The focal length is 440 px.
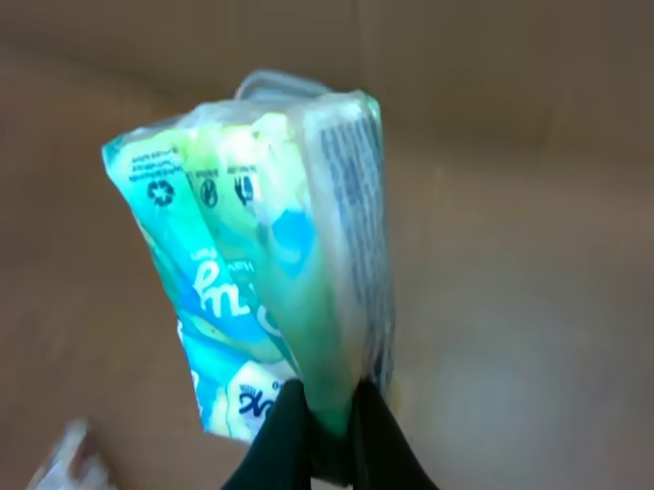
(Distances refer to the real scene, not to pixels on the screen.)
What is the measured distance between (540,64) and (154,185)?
0.944ft

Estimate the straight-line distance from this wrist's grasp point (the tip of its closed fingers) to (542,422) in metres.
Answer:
0.27

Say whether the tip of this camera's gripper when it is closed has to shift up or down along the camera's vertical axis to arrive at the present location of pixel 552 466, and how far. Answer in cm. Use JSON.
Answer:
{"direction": "down", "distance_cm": 11.6}

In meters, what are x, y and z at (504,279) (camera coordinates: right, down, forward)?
(0.141, 0.027, 0.345)

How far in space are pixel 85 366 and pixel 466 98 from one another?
1.251ft

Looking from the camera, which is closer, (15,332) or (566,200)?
(566,200)

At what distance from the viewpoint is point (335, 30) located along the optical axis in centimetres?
31.7

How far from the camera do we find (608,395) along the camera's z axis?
0.30 meters

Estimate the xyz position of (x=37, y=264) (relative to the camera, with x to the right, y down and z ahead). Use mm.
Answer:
(-275, 19, 427)

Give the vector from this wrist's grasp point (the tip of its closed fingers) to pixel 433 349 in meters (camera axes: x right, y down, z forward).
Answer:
(0.078, 0.045, 0.240)

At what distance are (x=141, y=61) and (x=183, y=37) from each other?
0.09 meters

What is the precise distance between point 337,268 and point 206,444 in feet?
1.02

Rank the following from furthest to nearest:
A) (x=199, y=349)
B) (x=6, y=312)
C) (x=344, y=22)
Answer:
(x=6, y=312), (x=344, y=22), (x=199, y=349)

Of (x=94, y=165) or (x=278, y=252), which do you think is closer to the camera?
(x=278, y=252)

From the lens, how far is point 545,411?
1.002ft

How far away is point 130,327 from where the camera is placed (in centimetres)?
38.6

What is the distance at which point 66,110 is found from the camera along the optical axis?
0.50 m

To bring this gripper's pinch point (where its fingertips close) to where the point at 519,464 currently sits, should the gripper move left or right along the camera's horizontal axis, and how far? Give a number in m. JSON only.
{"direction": "right", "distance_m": 0.129}

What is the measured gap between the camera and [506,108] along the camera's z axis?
33.1 centimetres

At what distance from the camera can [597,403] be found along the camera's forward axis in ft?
0.99

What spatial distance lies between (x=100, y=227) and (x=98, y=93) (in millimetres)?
174

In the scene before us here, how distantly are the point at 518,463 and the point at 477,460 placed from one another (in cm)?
2.7

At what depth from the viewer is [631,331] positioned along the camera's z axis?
1.032 feet

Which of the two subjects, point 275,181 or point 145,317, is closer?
point 275,181

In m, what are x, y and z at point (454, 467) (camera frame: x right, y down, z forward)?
(0.089, 0.155, 0.303)

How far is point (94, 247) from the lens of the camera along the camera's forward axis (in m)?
0.42

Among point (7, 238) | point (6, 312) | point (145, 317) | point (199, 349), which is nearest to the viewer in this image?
point (199, 349)
